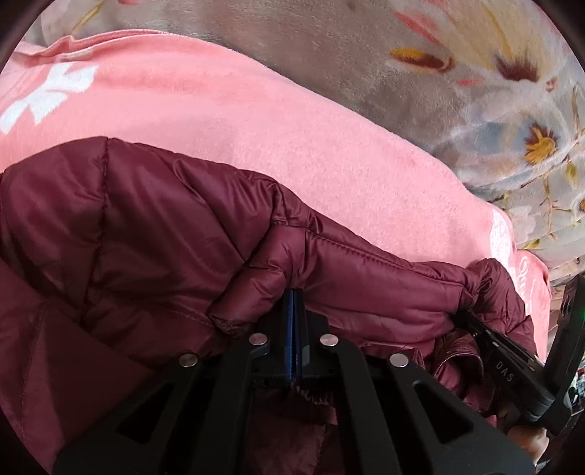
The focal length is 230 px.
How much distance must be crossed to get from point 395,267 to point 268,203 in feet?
0.239

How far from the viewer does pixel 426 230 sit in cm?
14.2

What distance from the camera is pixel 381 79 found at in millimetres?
146

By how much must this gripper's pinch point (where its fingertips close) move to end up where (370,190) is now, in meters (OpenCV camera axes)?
(0.050, -0.063, 0.004)

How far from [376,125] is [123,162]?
0.177 m

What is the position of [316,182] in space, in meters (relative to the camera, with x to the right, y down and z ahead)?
(0.014, -0.030, 0.122)

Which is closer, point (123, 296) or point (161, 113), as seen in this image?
point (123, 296)

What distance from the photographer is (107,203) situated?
0.065 metres

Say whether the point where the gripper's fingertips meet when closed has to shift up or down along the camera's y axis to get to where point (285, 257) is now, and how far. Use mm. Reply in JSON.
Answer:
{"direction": "up", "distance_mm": 26}

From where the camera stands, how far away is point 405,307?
0.112 m

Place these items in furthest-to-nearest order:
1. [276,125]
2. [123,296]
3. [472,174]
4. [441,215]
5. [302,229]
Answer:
[472,174] → [441,215] → [276,125] → [302,229] → [123,296]

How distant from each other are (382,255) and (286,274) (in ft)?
0.168

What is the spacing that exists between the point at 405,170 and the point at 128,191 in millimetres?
174

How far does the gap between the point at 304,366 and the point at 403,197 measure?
0.128 metres

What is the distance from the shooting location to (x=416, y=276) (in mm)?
113

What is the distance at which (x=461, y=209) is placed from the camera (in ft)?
0.566

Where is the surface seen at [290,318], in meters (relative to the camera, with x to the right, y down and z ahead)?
(0.000, 0.033, 0.087)

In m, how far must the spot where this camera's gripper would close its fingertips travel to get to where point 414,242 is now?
0.088

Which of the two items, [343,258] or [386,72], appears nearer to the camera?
[343,258]

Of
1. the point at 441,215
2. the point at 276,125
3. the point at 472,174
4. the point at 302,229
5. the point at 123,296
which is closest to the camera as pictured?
the point at 123,296

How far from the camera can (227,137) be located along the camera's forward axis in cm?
11.3

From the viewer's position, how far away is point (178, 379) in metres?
0.055

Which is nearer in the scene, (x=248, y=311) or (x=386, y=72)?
(x=248, y=311)

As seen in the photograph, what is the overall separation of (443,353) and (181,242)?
171 mm

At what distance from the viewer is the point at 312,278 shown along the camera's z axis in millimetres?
103

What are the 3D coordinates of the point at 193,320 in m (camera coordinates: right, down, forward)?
(-0.040, 0.035, 0.082)

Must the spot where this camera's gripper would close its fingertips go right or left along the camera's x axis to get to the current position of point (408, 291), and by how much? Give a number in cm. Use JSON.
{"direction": "right", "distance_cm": 6.5}
